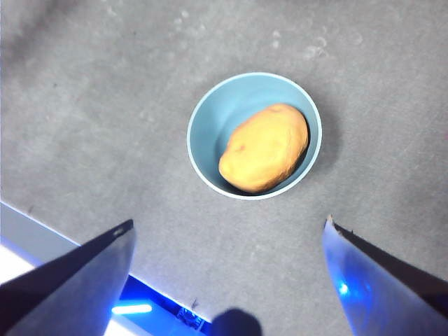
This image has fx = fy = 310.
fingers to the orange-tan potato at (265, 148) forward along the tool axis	147 mm.
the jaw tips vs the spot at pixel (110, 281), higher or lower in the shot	Higher.
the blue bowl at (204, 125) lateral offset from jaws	24 mm to the left.
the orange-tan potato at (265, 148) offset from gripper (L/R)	32 mm to the right.
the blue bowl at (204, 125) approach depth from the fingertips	190 mm.
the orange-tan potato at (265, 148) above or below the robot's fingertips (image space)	Above.
